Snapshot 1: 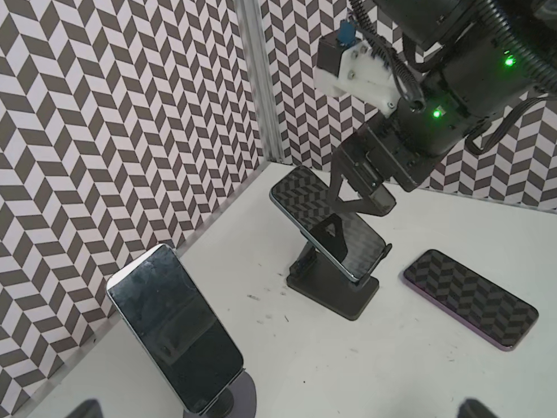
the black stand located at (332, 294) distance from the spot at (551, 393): 24.4 centimetres
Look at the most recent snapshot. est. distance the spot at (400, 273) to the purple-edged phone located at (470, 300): 9.2 centimetres
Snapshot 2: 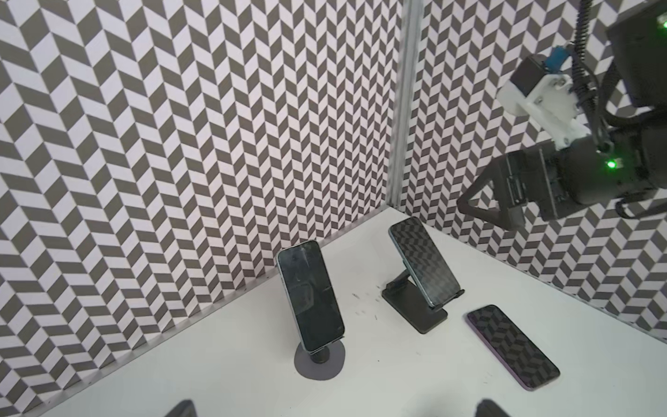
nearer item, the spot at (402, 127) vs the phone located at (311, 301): The phone located at (311, 301)
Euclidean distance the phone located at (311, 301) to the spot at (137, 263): 29.2 centimetres
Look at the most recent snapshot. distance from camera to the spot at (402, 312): 57.8 centimetres
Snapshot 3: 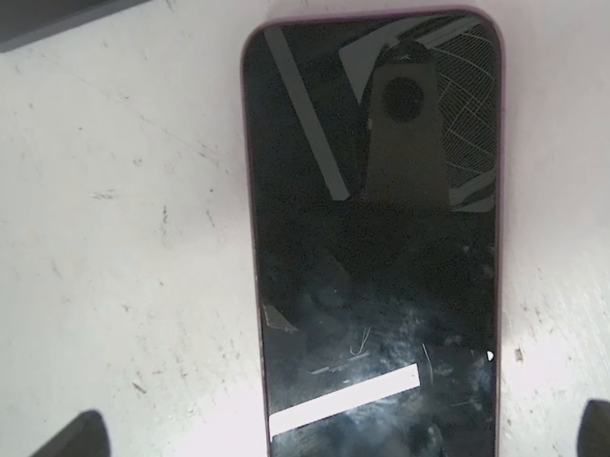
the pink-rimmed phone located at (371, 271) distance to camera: 13.2 centimetres
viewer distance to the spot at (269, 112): 12.7 centimetres
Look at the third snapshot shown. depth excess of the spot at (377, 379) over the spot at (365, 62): 2.2 centimetres
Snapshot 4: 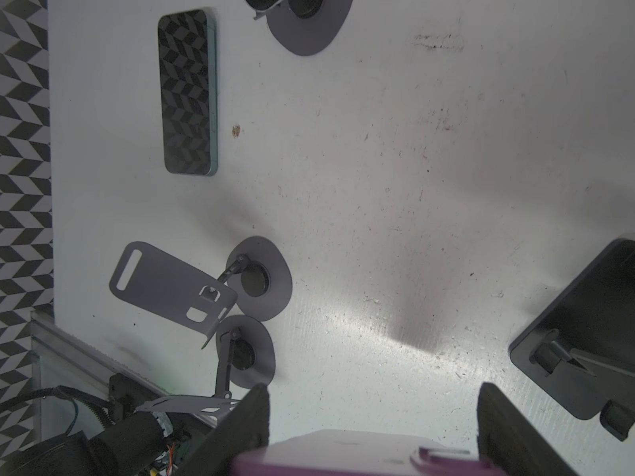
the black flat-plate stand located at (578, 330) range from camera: 15.2 centimetres
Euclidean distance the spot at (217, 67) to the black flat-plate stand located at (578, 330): 39.3 centimetres
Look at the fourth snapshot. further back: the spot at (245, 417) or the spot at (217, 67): The spot at (217, 67)
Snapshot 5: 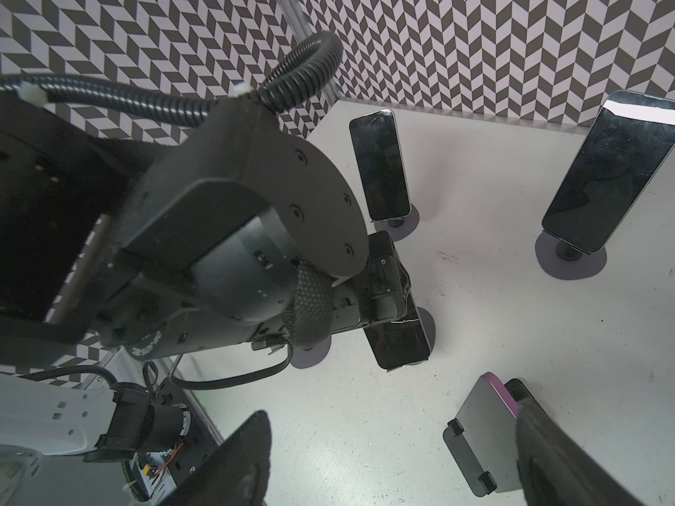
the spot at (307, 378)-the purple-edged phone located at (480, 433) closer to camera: The purple-edged phone located at (480, 433)
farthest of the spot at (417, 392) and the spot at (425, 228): The spot at (425, 228)
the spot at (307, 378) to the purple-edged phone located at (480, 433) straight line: 27.6 centimetres
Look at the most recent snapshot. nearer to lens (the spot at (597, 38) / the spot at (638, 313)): The spot at (638, 313)
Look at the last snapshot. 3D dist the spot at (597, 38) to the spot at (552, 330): 39.0 centimetres
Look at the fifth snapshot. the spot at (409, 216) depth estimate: 50.3 centimetres
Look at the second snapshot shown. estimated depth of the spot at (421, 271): 52.3 centimetres
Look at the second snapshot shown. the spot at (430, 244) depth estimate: 55.2 centimetres
